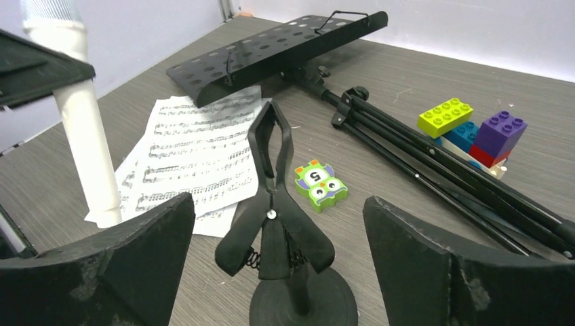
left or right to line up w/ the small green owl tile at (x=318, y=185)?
Right

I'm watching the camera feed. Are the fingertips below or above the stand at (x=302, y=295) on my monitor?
Above

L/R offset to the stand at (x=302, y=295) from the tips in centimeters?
Right 2 cm

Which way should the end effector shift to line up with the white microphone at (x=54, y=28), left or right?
Left

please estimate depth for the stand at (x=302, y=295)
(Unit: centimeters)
25 cm

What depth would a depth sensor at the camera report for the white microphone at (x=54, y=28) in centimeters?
26 cm

